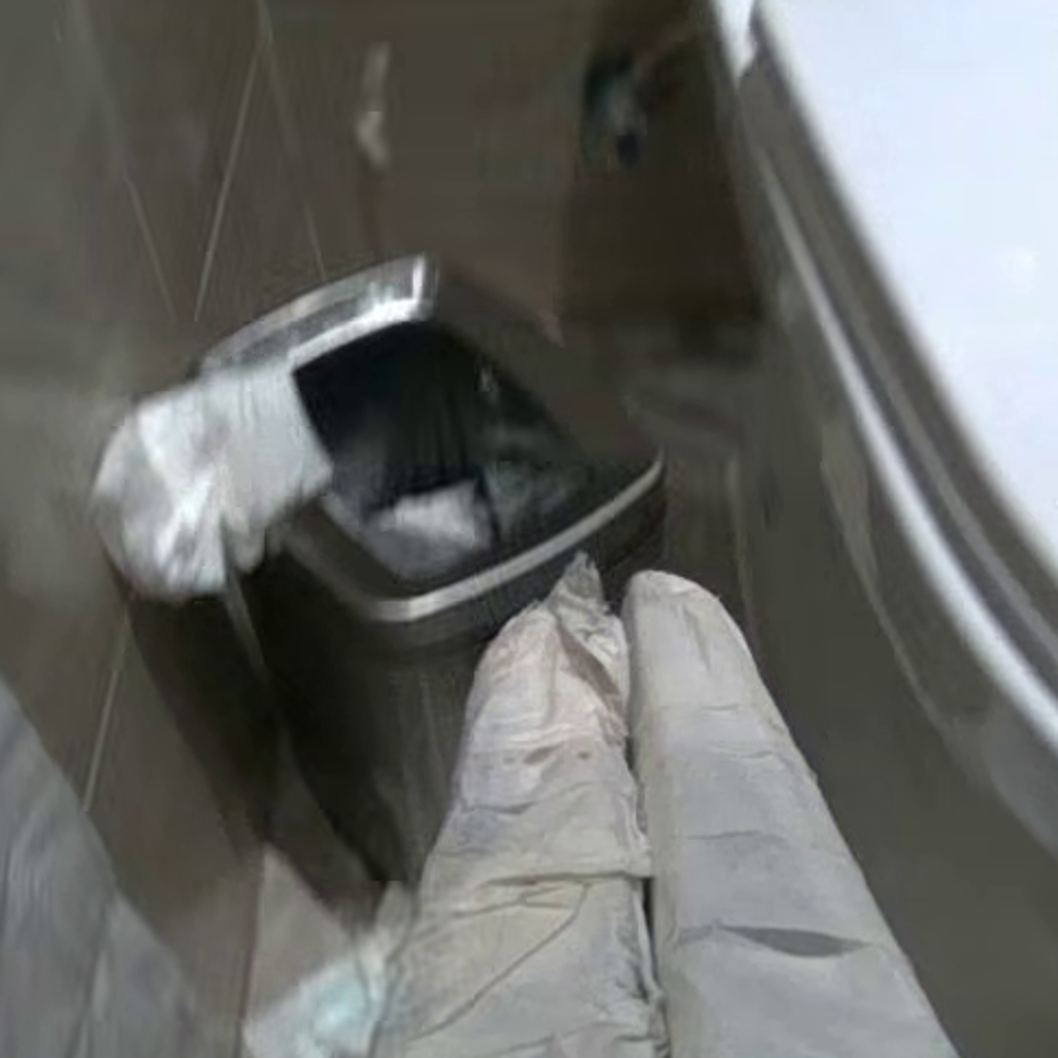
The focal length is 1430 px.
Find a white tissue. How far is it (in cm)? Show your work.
Location: (217, 462)
Edge pixels: (101, 530), (315, 436)
Size in pixels = sqrt((315 - 101)**2 + (530 - 436)**2) = 234 px
True size ~ 10.4 cm
Depth = focal length * true size / size in pixels = 1430 * 10.4 / 234 = 63.6 cm
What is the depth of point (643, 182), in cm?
105.9
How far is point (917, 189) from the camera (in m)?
0.500
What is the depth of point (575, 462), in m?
0.686
